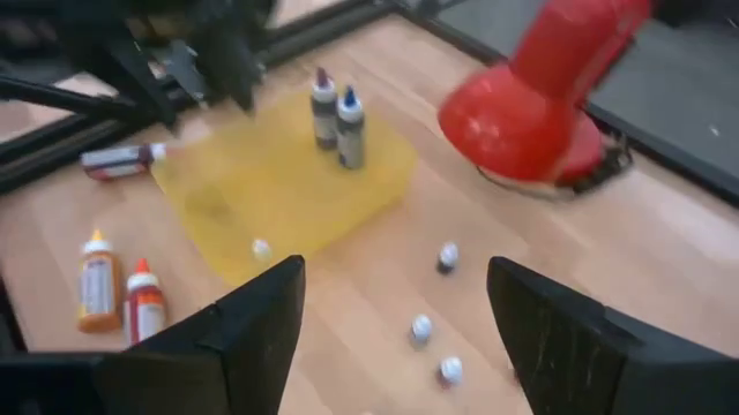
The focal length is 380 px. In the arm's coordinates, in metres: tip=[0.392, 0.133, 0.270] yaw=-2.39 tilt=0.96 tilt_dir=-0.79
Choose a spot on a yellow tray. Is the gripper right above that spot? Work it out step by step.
Yellow tray: pixel (255, 186)
Going straight down, the gripper lands at: (392, 399)
Gap right in the image ≈ -0.169 m
Gap up in the image ≈ 0.247 m
Image right, in the arm's axes = (cos(yaw), sin(yaw)) = (cos(-2.39), sin(-2.39)) = (-0.731, -0.683)
Image up, in the arm's axes = (-sin(yaw), cos(yaw)) = (0.683, -0.731)
Move = gap right * image right + gap up * image up = -0.169 * (-0.731, -0.683) + 0.247 * (0.683, -0.731) = (0.292, -0.065) m
Target = tip + move = (0.392, 0.133) + (0.292, -0.065) = (0.684, 0.068) m
Distance to move = sqrt(0.292^2 + (-0.065)^2) = 0.299 m
Lined up (within 0.02 m)? 0.299 >= 0.02, so no
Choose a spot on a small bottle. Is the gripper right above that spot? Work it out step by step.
Small bottle: pixel (98, 321)
Going straight down, the gripper lands at: (392, 399)
Gap right in the image ≈ -0.279 m
Gap up in the image ≈ 0.061 m
Image right, in the arm's axes = (cos(yaw), sin(yaw)) = (cos(-2.39), sin(-2.39)) = (-0.731, -0.683)
Image up, in the arm's axes = (-sin(yaw), cos(yaw)) = (0.683, -0.731)
Move = gap right * image right + gap up * image up = -0.279 * (-0.731, -0.683) + 0.061 * (0.683, -0.731) = (0.246, 0.146) m
Target = tip + move = (0.392, 0.133) + (0.246, 0.146) = (0.638, 0.279) m
Distance to move = sqrt(0.246^2 + 0.146^2) = 0.286 m
Lined up (within 0.02 m)? 0.286 >= 0.02, so no
